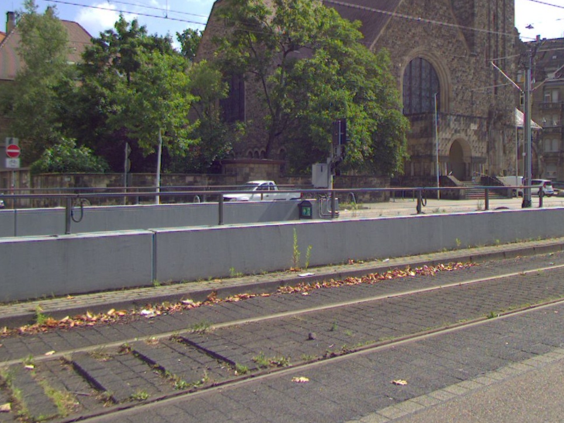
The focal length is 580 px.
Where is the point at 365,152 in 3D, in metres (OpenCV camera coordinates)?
(5.75, -3.93, 39.36)

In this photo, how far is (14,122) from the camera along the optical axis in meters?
43.1

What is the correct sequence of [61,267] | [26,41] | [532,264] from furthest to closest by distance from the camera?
[26,41], [532,264], [61,267]

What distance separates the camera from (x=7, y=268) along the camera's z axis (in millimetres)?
6160

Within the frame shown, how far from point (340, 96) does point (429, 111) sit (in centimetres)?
1775

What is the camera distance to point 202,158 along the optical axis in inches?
1321

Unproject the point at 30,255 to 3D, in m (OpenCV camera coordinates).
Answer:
(-2.69, 0.45, 6.27)

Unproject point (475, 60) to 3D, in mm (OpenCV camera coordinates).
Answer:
(19119, -14286, 55514)

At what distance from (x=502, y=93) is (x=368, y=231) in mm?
54927

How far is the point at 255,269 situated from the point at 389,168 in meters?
32.8

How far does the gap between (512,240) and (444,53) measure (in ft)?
149

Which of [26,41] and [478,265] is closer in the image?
[478,265]

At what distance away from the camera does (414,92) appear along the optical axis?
51.4m

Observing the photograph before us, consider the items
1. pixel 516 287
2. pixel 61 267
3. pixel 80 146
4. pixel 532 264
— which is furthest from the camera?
pixel 80 146

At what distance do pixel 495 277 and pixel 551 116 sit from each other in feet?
260

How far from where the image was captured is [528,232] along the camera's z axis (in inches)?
475

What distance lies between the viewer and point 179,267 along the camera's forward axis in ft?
24.0

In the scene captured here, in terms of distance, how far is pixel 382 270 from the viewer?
338 inches

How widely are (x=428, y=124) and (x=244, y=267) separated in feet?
135

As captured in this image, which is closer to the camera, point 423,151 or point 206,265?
point 206,265

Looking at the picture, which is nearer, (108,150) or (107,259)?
(107,259)

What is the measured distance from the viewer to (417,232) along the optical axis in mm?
9975

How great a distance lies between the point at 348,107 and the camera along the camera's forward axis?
30749 mm
